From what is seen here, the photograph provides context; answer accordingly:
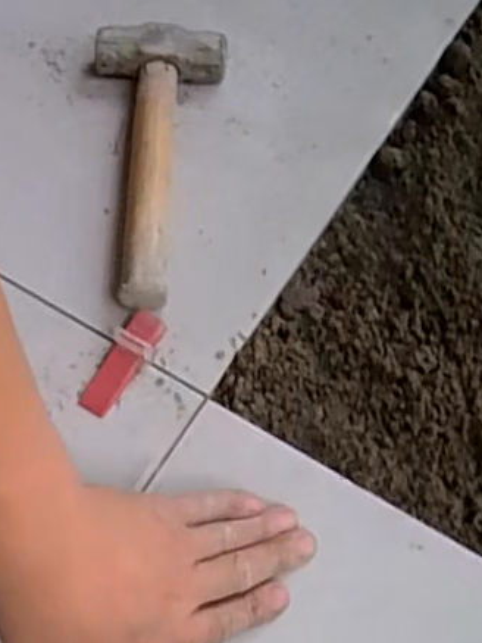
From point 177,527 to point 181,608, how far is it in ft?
0.128

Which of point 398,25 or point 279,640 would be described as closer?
point 279,640

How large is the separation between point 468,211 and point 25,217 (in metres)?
0.333

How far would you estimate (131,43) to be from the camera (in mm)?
631

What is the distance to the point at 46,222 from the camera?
0.606 m

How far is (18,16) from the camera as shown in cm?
69.7

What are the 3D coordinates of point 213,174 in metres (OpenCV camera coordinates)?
(-0.021, -0.112, 0.616)

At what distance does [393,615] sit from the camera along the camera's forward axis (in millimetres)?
468

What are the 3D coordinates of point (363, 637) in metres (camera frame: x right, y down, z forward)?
(0.068, 0.174, 0.465)

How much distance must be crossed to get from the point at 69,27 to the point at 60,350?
0.305 meters

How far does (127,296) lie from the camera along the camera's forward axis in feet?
1.756

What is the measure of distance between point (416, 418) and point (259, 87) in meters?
0.306

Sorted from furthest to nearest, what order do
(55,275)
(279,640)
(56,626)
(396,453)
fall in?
(55,275) → (396,453) → (279,640) → (56,626)

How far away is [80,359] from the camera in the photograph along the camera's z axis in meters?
0.538

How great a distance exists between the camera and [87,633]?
0.377m

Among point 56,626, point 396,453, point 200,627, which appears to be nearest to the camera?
point 56,626

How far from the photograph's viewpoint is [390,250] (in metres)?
0.584

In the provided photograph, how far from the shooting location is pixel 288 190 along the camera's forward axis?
61.7cm

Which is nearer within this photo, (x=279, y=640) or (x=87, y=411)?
(x=279, y=640)

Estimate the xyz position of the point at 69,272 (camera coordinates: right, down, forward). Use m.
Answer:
(-0.121, -0.035, 0.575)

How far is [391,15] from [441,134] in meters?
0.132

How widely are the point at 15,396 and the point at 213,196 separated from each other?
310 mm

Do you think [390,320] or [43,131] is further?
[43,131]
